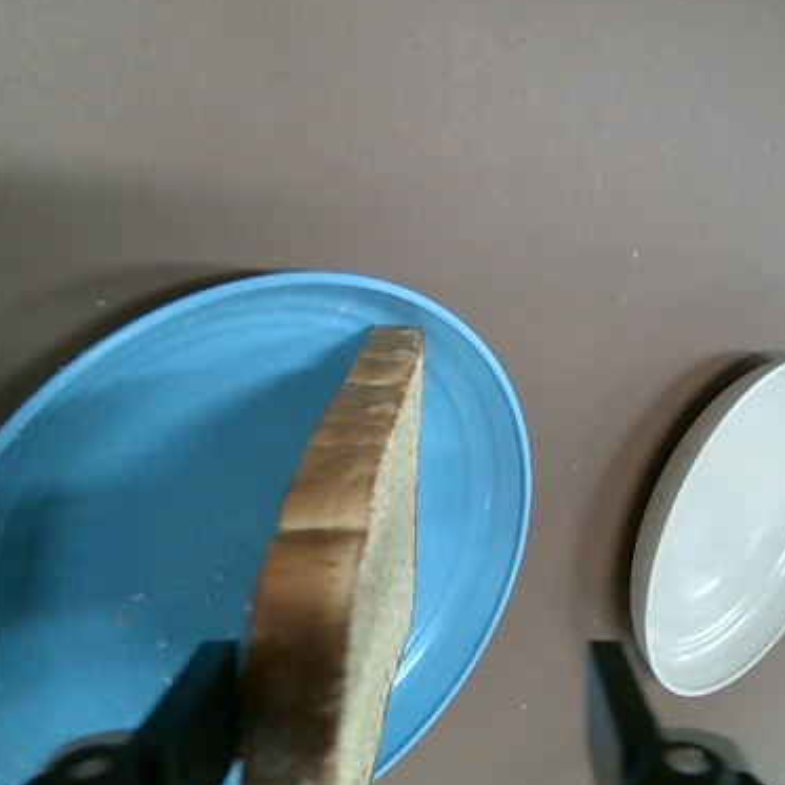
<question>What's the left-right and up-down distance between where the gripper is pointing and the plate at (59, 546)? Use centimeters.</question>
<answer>The offset is 10.1cm left and 0.8cm up.</answer>
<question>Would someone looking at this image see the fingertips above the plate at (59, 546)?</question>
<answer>No.</answer>
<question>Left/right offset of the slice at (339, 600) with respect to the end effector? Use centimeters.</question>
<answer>About 1.1cm left, I think.</answer>
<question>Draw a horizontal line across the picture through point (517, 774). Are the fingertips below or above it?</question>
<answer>In the picture, the fingertips are above point (517, 774).</answer>
